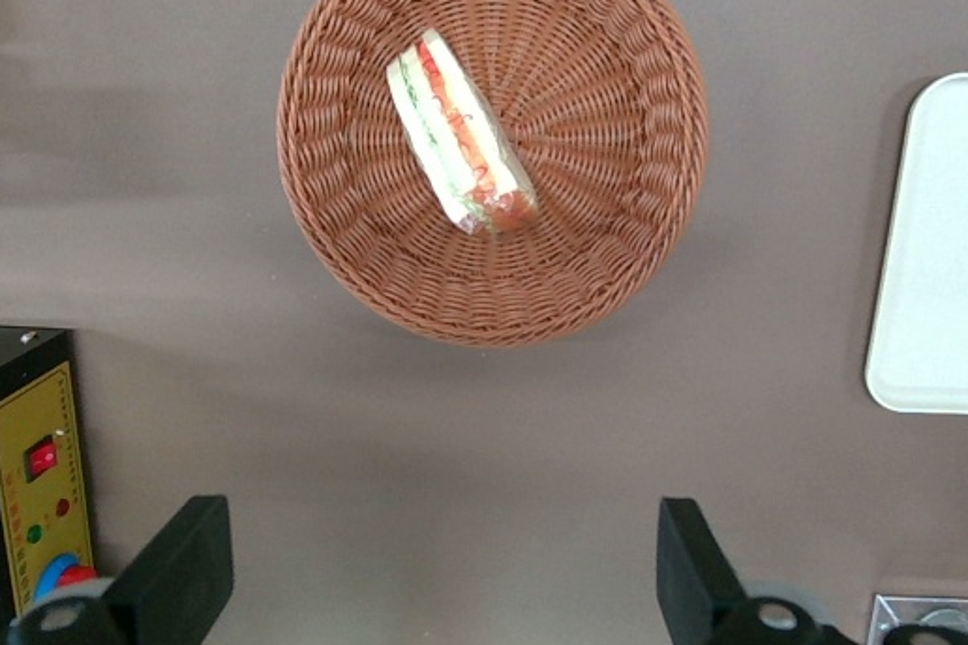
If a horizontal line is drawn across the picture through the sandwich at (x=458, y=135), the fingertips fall below it.
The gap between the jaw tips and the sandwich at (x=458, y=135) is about 32.2 cm.
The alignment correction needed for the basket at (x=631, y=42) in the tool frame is 10.3 cm right and 15.6 cm up.
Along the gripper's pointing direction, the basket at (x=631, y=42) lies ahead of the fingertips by 37.5 cm.
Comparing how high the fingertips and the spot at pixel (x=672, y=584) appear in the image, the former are higher.
